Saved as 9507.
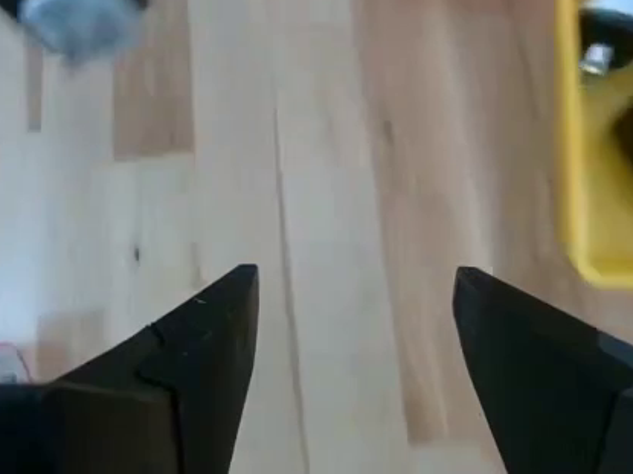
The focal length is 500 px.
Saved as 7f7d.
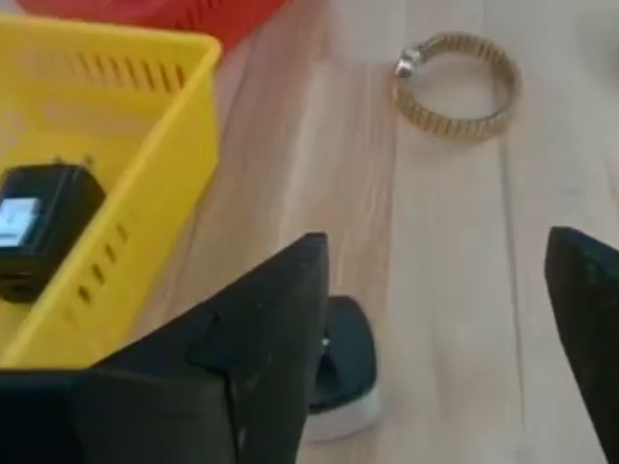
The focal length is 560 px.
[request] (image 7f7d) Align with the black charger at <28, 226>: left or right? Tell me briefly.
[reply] Left!
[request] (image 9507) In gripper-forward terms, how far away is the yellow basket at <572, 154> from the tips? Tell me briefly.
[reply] The yellow basket at <572, 154> is 67 mm ahead.
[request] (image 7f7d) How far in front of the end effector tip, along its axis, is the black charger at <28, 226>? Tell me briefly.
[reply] About 63 mm.
